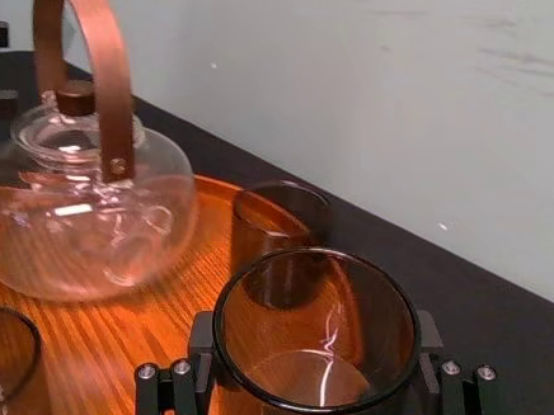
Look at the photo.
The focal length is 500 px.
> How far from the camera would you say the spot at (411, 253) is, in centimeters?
40.1
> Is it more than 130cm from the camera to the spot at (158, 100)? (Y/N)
N
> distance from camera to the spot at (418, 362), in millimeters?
161
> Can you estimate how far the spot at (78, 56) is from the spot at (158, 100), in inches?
7.8
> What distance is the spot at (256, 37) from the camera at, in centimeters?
49.2
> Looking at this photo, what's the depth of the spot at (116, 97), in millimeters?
258
